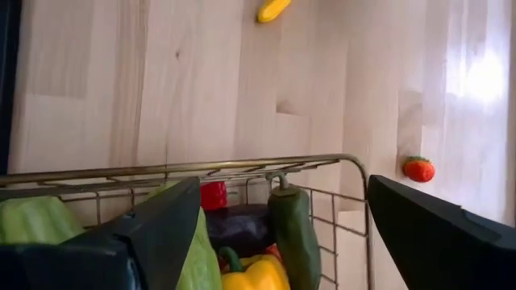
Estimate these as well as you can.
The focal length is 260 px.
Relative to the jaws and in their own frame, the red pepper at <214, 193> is 52 millimeters left, 75 millimeters down and 121 millimeters forward.
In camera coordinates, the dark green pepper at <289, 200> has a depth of 218 millimeters.
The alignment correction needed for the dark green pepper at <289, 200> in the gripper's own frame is 16 millimeters right and 65 millimeters down.
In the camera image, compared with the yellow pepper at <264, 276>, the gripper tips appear higher.
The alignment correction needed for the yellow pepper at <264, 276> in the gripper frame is 5 millimeters left and 112 millimeters down.
